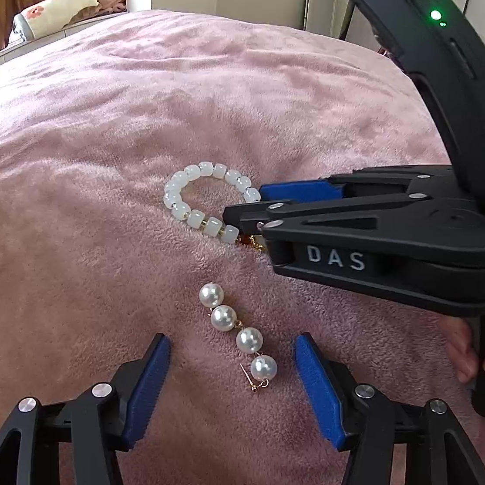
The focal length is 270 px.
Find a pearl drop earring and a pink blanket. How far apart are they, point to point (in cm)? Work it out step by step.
Pearl drop earring: pixel (223, 317), depth ≈ 11.1 cm
Pink blanket: pixel (58, 258), depth ≈ 11.8 cm
Difference in the image plane ≈ 8.9 cm
Depth difference = 11.8 - 11.1 = 0.7 cm
Straight-line distance = √(difference in the image plane² + depth difference²) = √(8.9² + 0.7²) = 8.9 cm
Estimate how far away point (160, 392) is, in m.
0.095
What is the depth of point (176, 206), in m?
0.145
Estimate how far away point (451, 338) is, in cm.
9.0
